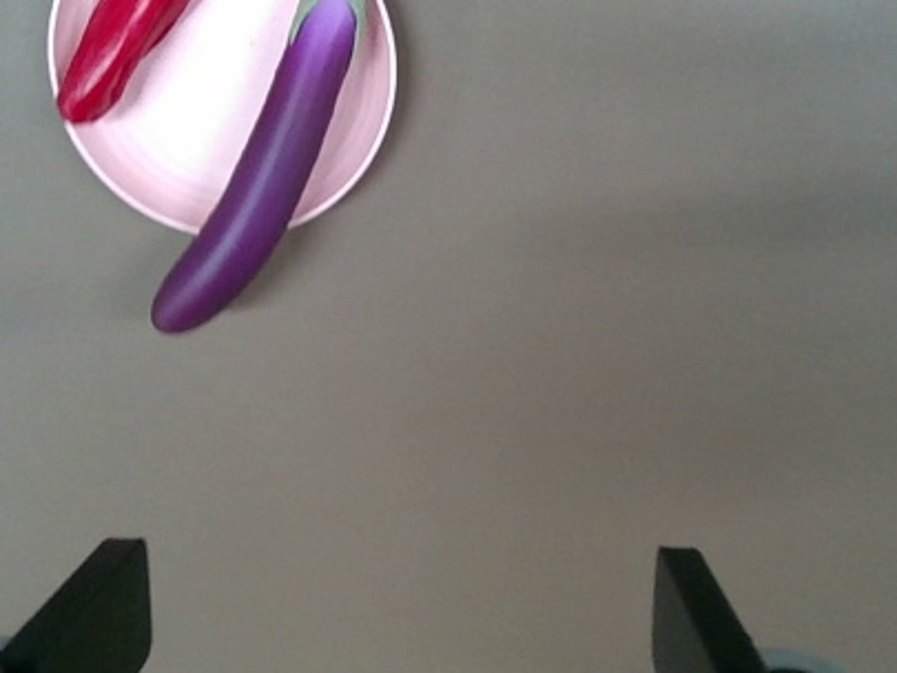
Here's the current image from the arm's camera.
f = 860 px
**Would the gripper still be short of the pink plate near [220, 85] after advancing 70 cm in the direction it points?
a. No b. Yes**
a

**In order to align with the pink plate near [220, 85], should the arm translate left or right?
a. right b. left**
b

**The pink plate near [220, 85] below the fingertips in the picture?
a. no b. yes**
a

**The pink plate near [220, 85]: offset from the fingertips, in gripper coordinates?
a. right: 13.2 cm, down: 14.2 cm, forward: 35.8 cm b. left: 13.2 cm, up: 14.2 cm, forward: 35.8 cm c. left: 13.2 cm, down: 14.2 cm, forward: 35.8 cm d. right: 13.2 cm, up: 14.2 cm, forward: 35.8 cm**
b

